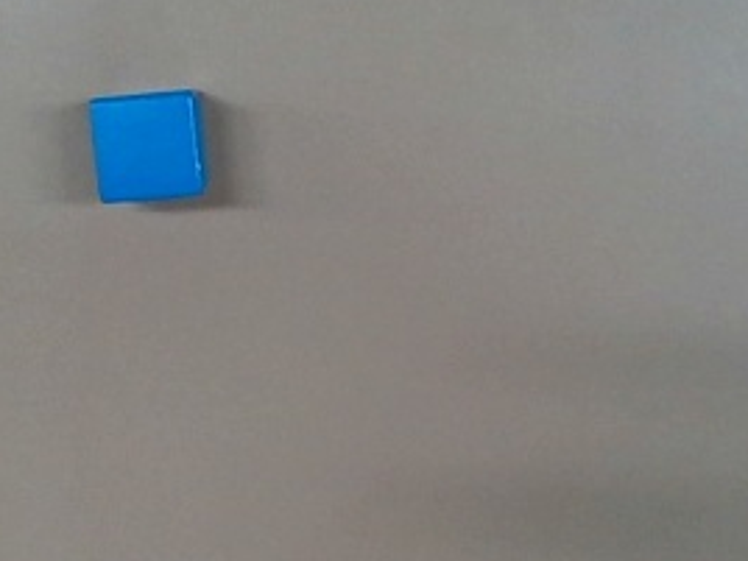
Is the blue block at (143,135) wider than 10 cm in width? Return a boolean.
Answer: false
To get the blue block at (143,135) to the horizontal middle of the wrist-camera image, which way does it need to be moved sideways?
Answer: right
